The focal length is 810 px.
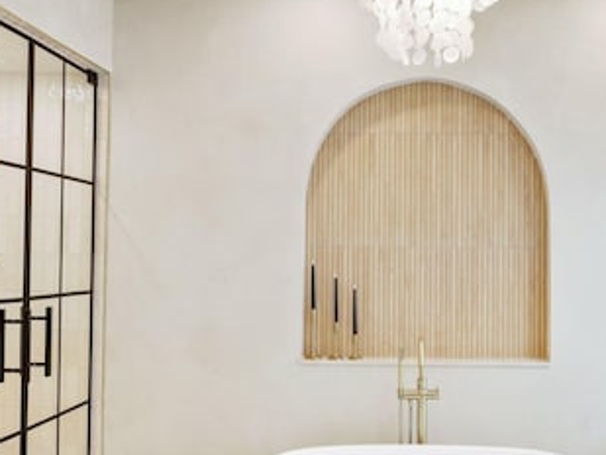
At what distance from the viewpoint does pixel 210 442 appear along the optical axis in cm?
399

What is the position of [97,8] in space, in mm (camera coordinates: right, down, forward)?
(-935, -1008, 3945)

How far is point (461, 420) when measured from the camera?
382cm

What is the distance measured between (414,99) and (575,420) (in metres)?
1.78

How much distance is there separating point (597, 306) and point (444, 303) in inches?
30.0

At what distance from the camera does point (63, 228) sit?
3.74 meters

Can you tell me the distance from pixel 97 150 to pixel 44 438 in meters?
1.38

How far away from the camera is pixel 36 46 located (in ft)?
11.4

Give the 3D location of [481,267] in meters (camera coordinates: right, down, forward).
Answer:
(0.91, 0.20, 4.04)

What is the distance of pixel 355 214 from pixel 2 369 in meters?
1.79

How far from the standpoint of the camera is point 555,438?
12.3ft

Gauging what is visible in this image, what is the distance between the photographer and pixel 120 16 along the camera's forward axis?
13.6 feet

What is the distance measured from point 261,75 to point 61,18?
932 millimetres

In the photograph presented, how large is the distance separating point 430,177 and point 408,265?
464 mm

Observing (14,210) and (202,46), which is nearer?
(14,210)

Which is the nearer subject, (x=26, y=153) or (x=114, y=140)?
(x=26, y=153)

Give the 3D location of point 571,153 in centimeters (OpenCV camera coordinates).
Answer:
(129, -36, 379)

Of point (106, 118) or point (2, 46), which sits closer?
point (2, 46)

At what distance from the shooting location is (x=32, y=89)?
3.43m

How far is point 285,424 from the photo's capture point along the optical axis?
3.93 metres

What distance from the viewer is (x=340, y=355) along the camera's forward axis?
13.4ft
